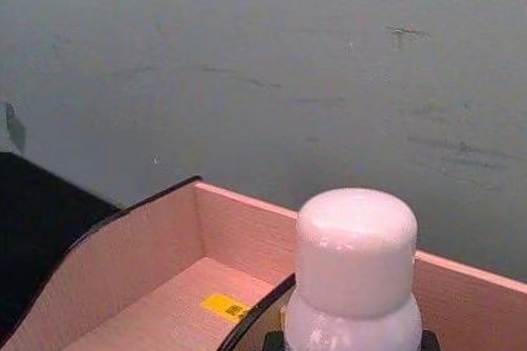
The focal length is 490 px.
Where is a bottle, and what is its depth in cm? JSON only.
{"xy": [354, 327], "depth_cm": 12.7}
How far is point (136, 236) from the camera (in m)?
0.28
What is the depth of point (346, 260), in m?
0.12
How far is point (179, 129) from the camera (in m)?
0.44
